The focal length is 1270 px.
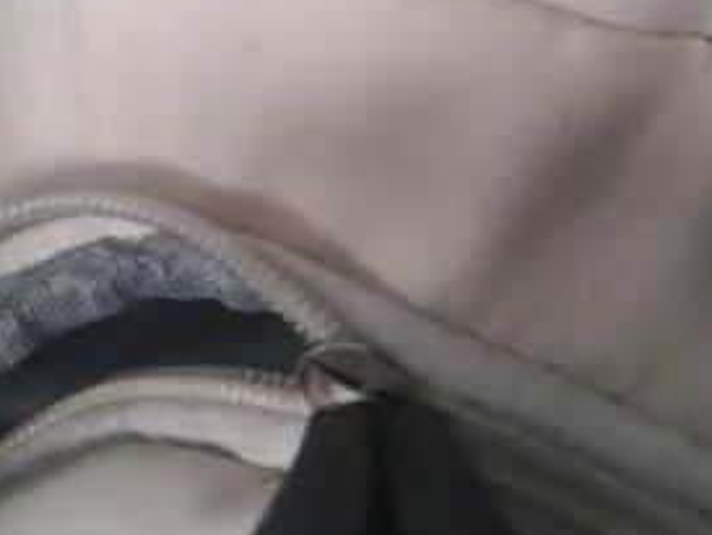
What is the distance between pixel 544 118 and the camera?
128 mm

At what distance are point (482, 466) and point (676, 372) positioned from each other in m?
0.021

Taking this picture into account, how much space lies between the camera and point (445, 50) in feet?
0.430

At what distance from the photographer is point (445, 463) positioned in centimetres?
10.5

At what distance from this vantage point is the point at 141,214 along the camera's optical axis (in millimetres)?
139

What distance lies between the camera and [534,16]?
5.07 inches

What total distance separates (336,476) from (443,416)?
0.024 meters

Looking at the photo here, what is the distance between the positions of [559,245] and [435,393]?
2.0 centimetres

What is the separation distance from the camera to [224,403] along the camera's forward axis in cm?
14.1

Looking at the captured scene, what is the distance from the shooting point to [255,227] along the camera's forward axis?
0.462ft

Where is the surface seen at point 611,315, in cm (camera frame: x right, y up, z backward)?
(2.5, -0.5, -12.7)

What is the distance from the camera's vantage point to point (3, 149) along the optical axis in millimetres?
151

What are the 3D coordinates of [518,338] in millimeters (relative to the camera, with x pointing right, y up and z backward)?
(16, -7, -130)

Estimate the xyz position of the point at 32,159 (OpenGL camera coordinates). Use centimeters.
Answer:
(-3.8, 1.3, -15.0)

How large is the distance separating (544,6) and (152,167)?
1.90 inches

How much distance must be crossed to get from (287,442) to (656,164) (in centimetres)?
4.8

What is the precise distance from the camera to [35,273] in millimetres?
145
